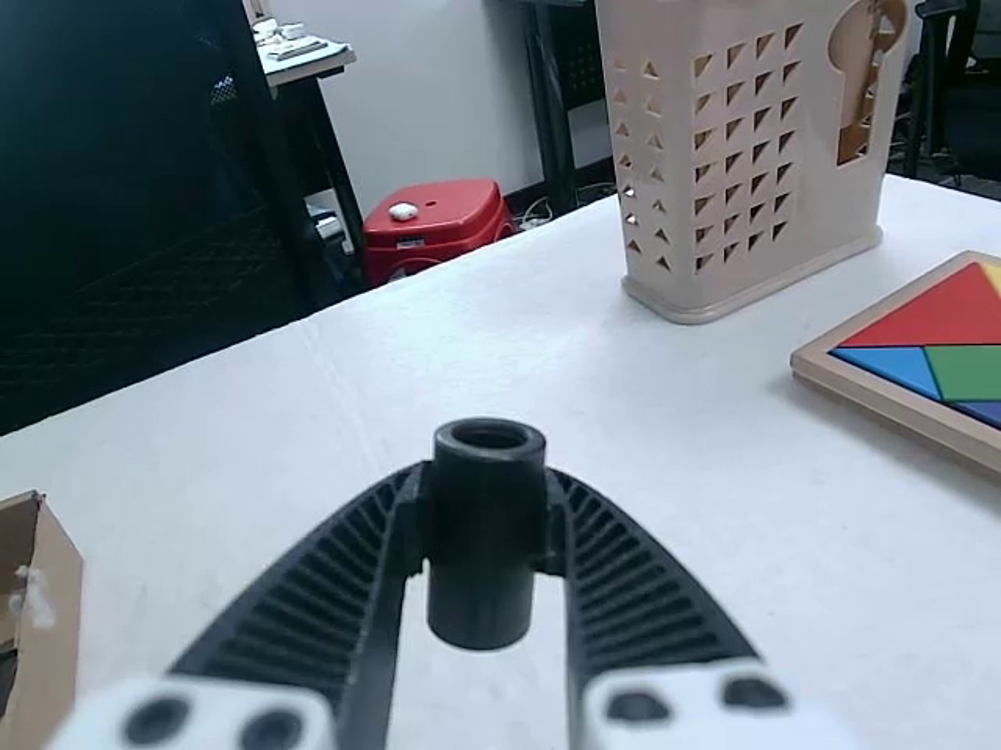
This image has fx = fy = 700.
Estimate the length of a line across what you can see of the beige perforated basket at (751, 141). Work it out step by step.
Real span ~ 12.6 cm
Opposite edges: (615, 161), (886, 161)
Span in pixels = 886 - 615 = 271 px
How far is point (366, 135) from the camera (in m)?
1.50
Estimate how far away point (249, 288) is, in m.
0.76
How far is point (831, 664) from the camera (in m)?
0.20
